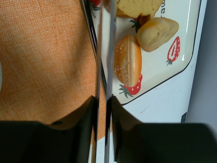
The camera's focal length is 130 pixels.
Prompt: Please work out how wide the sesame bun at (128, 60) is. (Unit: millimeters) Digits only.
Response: 44

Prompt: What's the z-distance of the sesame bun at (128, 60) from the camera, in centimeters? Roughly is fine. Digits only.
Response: 20

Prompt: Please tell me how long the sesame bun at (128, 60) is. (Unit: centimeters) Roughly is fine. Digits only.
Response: 8

